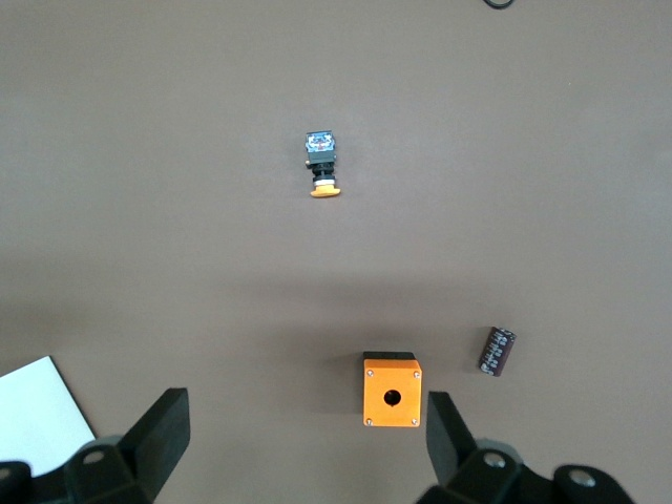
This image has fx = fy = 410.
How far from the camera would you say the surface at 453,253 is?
55.5 centimeters.
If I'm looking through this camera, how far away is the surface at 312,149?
50.6 centimeters.
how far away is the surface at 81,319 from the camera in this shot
57.7 centimeters.
